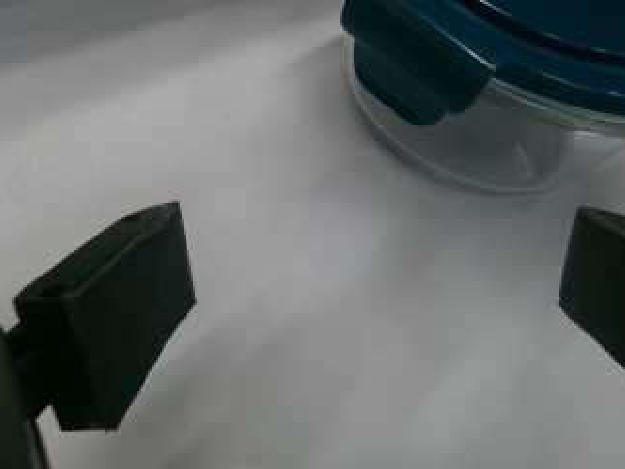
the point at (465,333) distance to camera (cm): 13.9
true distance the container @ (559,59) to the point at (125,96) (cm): 15.3
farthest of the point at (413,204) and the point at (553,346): point at (413,204)
